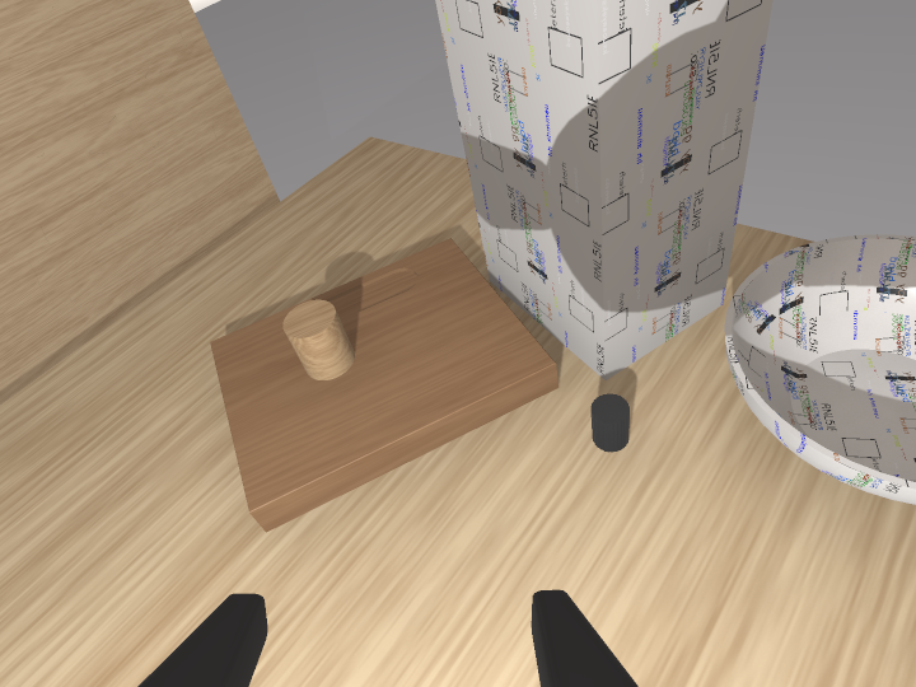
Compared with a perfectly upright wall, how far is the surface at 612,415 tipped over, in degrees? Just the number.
89
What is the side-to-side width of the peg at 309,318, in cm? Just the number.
3.3
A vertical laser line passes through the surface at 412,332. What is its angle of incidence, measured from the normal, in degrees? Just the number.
0
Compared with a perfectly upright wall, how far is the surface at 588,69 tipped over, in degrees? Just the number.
0
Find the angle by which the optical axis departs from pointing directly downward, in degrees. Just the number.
45
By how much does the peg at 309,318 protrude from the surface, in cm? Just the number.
3.9
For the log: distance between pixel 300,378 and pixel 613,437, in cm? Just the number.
19.7
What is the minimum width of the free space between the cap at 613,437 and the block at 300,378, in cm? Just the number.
3.7
